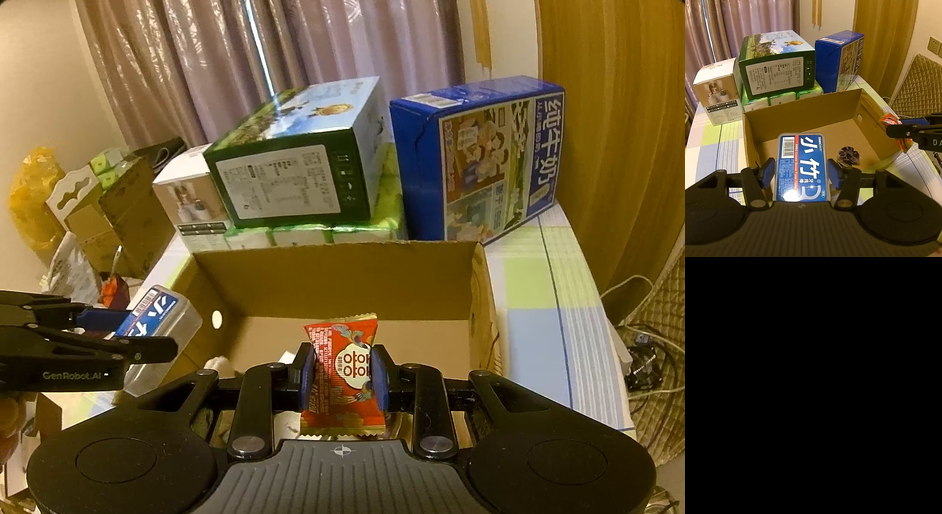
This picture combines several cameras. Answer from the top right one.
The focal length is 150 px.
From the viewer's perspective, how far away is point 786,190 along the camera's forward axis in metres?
0.125

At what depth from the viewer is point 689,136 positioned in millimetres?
398

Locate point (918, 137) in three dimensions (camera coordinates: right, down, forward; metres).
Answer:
(0.122, 0.011, 0.139)

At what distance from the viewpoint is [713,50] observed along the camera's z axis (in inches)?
37.10

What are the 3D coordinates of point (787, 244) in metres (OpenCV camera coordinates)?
(-0.008, 0.040, 0.038)

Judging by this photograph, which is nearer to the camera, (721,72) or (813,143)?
(813,143)

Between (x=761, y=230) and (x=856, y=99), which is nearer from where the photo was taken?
(x=761, y=230)

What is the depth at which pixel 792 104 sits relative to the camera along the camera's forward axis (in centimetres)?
35.1

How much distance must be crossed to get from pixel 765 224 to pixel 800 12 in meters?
1.405

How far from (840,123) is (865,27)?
1.635ft

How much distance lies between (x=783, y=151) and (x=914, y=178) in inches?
16.83

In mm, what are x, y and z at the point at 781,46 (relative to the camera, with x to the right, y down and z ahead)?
(-84, -229, 357)

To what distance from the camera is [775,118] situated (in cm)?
36.2

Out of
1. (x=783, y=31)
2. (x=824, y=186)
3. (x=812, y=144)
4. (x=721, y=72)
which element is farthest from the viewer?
(x=783, y=31)

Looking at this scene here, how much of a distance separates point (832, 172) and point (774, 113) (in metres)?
0.262

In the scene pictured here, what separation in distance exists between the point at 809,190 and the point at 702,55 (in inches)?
57.79

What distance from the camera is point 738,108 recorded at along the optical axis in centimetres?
42.8

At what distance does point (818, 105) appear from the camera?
1.269ft

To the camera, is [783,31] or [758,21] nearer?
[783,31]

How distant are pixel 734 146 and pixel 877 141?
0.425 meters

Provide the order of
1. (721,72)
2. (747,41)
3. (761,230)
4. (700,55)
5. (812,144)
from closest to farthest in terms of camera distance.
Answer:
1. (761,230)
2. (812,144)
3. (721,72)
4. (747,41)
5. (700,55)

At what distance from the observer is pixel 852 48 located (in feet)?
1.522

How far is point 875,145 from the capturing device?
410 mm
